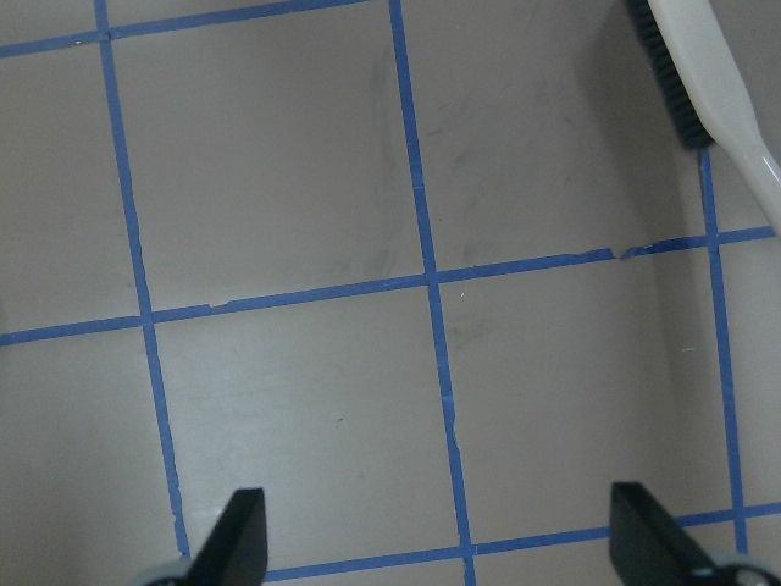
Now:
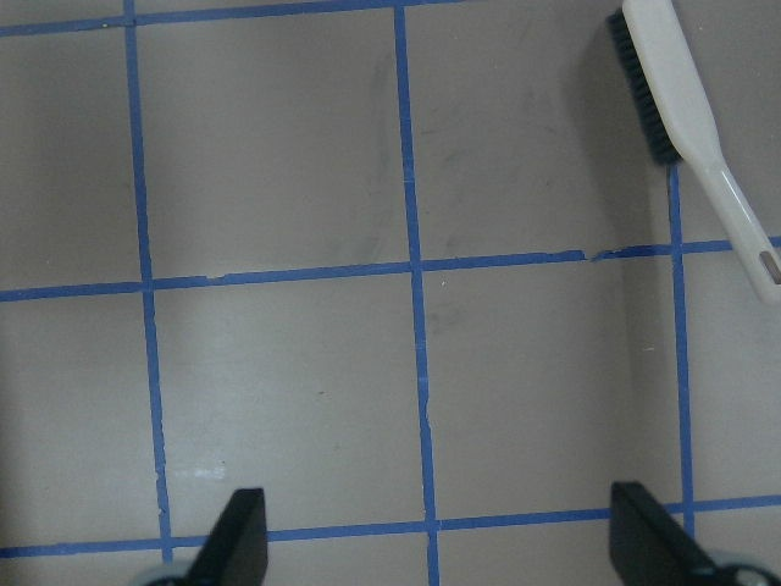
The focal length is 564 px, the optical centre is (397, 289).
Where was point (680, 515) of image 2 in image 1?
[730, 523]
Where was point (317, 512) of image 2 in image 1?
[346, 544]
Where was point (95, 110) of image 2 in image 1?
[76, 135]
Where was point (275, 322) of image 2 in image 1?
[285, 349]
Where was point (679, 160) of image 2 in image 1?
[711, 144]
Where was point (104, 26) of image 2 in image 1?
[77, 43]
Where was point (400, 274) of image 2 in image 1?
[416, 287]
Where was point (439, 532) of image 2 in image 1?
[476, 557]
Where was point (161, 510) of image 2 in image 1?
[181, 553]
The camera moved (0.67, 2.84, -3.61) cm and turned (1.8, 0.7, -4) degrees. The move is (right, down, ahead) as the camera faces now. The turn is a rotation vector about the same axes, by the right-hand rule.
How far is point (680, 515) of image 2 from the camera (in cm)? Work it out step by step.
In image 1: (730, 523)
Lens distortion: small
Without the rotation = (730, 523) rotated by (-1.8, -0.7, 4) degrees = (708, 565)
Disparity in y = 565 - 515 = 50 px
Pixels from centre = 565 - 289 = 276 px
Depth = (focal length · move down - pixels from centre · move ahead) / disparity = (564 · 2.84 - 276 · (-3.61)) / 50 = (1601.76 - (-996.36)) / 50 = 2598.12 / 50 = 52.0 cm
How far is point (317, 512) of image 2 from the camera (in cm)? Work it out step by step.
In image 1: (346, 544)
Lens distortion: small
Without the rotation = (346, 544) rotated by (-1.8, -0.7, 4) degrees = (320, 561)
Disparity in y = 561 - 512 = 49 px
Pixels from centre = 561 - 289 = 272 px
Depth = (focal length · move down - pixels from centre · move ahead) / disparity = (564 · 2.84 - 272 · (-3.61)) / 49 = (1601.76 - (-981.92)) / 49 = 2583.68 / 49 = 52.7 cm
